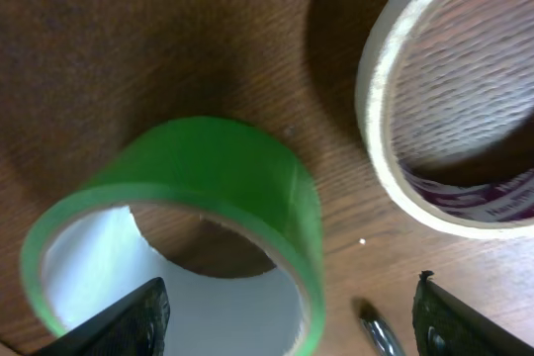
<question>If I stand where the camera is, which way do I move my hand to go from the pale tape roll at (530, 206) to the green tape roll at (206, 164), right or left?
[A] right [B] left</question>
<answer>B</answer>
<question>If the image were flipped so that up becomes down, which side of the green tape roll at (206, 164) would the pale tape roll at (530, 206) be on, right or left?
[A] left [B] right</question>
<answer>B</answer>
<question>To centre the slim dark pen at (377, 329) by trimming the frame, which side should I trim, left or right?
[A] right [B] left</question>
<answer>B</answer>
